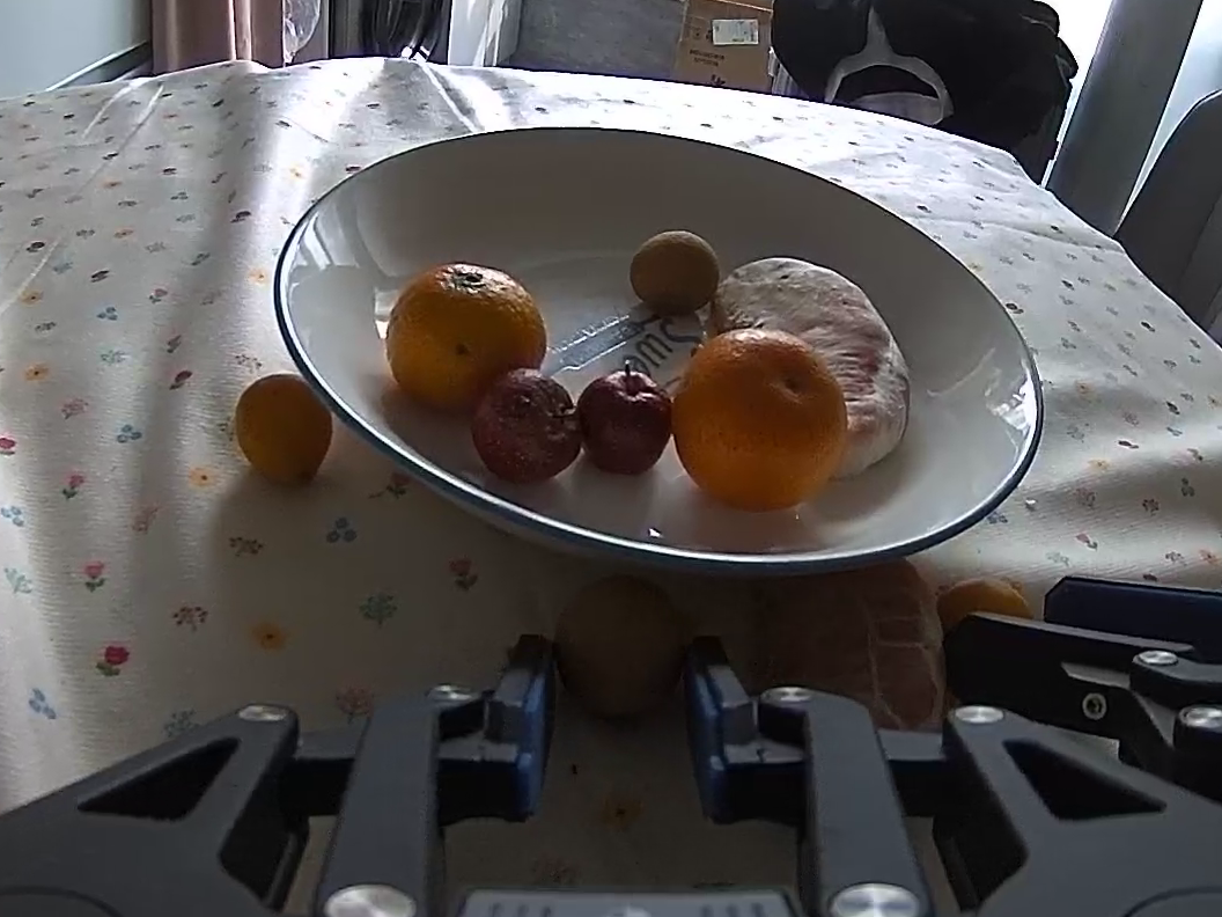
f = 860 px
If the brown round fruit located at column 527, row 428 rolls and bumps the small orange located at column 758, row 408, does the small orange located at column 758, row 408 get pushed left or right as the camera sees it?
right
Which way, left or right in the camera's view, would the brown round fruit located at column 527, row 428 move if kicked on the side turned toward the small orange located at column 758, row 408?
left
